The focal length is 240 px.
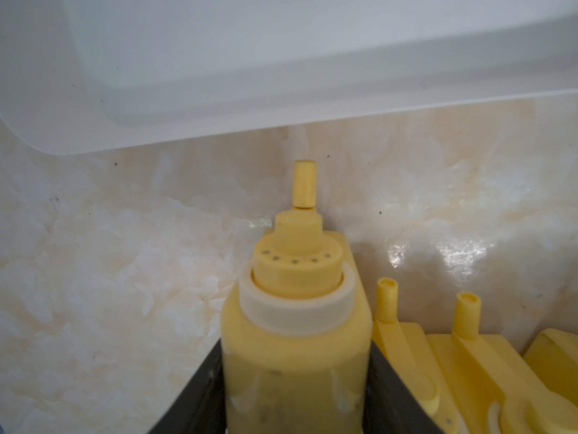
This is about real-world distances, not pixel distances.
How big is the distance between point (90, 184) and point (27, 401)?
24.0cm

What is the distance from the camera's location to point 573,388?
11.4cm

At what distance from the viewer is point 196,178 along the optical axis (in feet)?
0.47

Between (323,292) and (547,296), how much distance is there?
0.490 ft

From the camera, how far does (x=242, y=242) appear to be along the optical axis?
15.2 centimetres

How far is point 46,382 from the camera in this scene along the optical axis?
0.23 meters

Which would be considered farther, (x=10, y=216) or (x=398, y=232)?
(x=10, y=216)

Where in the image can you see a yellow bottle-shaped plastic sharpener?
(296, 315)

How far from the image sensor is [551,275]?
128 millimetres

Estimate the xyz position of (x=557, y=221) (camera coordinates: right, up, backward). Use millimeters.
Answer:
(137, -2, -119)

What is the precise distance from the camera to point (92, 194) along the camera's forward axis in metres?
0.16

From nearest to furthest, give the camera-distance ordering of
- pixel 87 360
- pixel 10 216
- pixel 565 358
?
pixel 565 358
pixel 10 216
pixel 87 360

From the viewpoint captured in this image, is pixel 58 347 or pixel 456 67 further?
pixel 58 347

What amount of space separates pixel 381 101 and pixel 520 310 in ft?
0.45

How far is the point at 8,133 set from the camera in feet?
0.51

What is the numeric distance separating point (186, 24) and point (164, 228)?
0.11 meters

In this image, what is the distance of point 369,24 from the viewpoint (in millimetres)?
105

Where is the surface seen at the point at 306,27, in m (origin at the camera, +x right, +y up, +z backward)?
(0.008, 0.081, -0.109)
